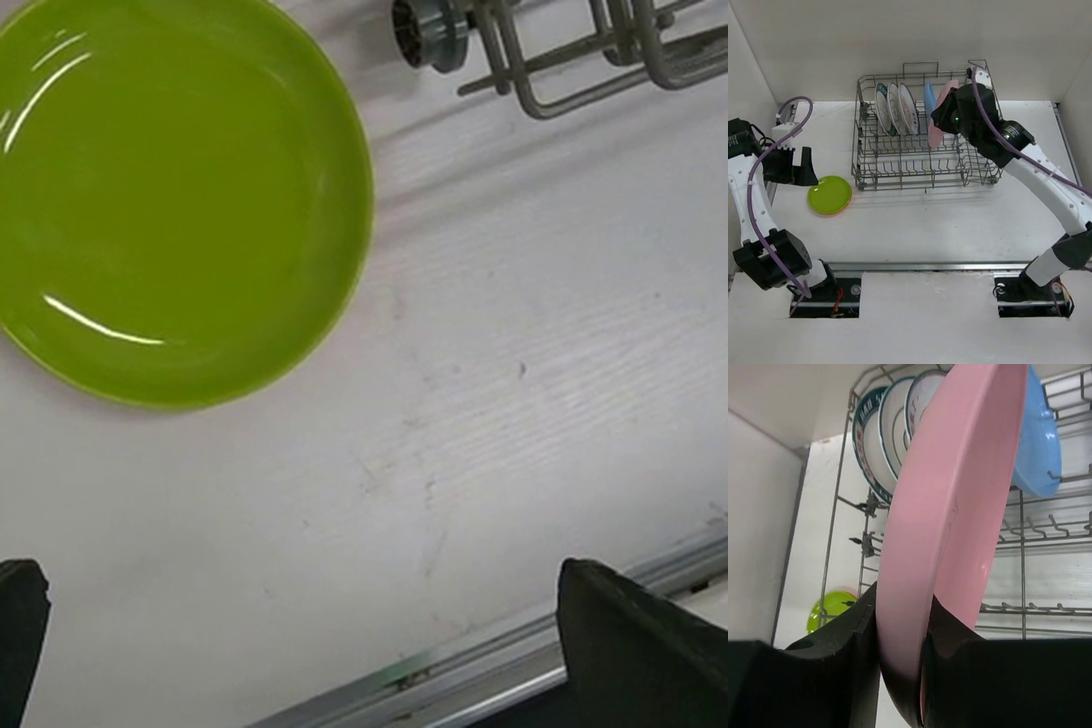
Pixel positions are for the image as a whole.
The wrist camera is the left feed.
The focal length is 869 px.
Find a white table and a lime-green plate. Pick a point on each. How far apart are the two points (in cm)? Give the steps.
White table: at (677, 322), depth ≈ 39.7 cm
Lime-green plate: at (162, 178), depth ≈ 32.1 cm
Offset in the image plane ≈ 22.6 cm
Depth offset = 39.7 - 32.1 = 7.6 cm
Total distance = √(offset in the image plane² + depth offset²) = √(22.6² + 7.6²) = 23.8 cm
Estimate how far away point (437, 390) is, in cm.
37.8
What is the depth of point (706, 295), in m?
0.396
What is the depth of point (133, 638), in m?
0.380
